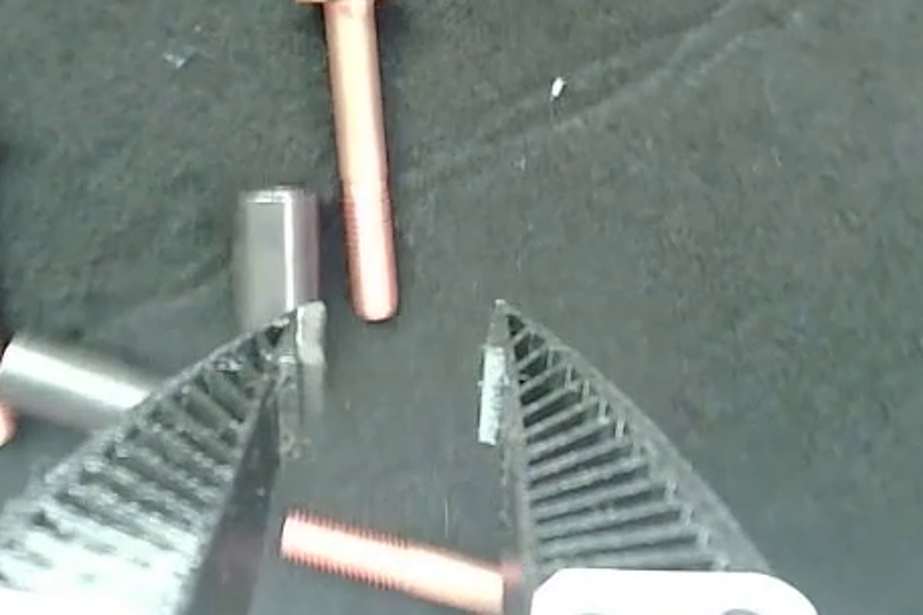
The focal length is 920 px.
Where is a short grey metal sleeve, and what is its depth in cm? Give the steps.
Location: (276, 237)
Endpoints: (233, 257), (318, 257)
Apparent size = 318 − 233 = 85 px
Actual size ≈ 1.6 cm
Distance = focal length × actual size ÷ apparent size = 920 × 1.6 ÷ 85 = 17.3 cm
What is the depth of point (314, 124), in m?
0.19
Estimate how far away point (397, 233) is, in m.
0.19
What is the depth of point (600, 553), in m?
0.09
